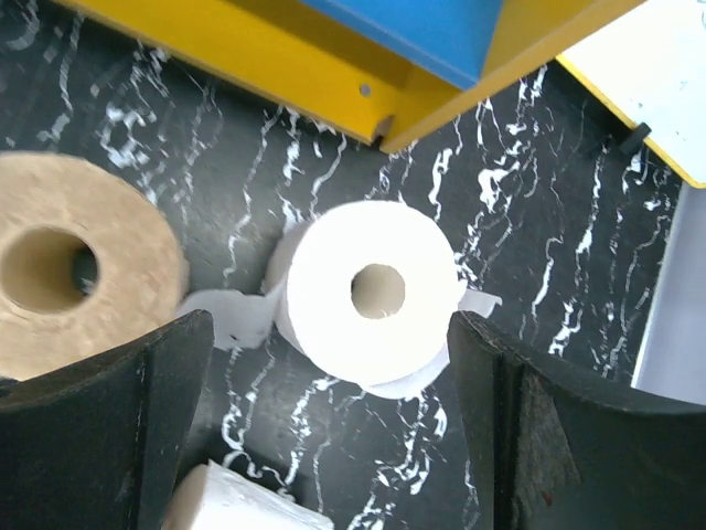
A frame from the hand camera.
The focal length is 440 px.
If we want the loose-sheet roll at [364, 289] and the tan roll at [62, 207] less likely to touch, which way should the loose-sheet roll at [364, 289] be nudged sideways in the picture, right or left? Return JSON.
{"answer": "right"}
Would a rightward swipe starting at the tan roll at [62, 207], as seen by the camera, head toward the loose-sheet roll at [364, 289]? Return JSON.
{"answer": "yes"}
Reading the picture upward from its lower edge, which comes last, the tan roll at [62, 207] or the loose-sheet roll at [364, 289]? Return JSON.
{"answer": "the tan roll"}
